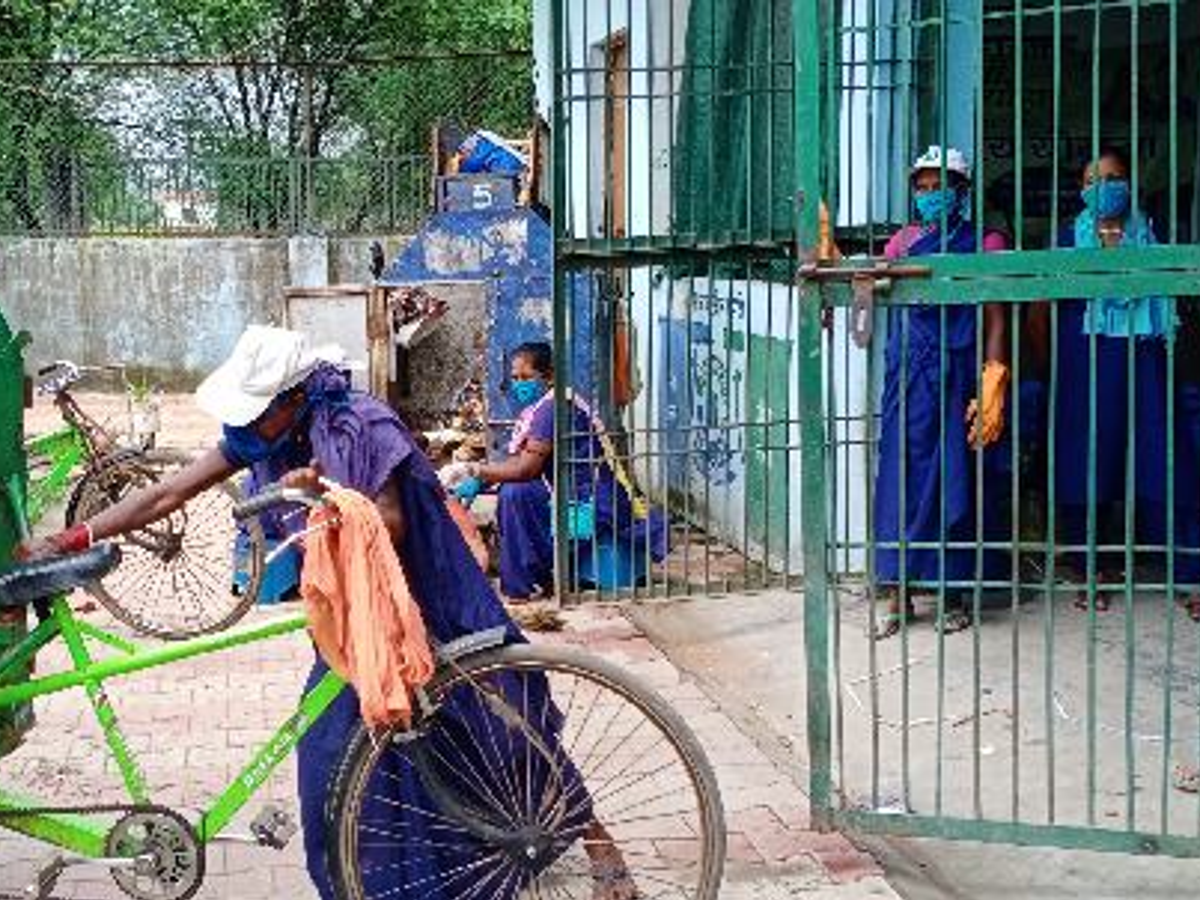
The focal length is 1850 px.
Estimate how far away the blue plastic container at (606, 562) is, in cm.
776.6
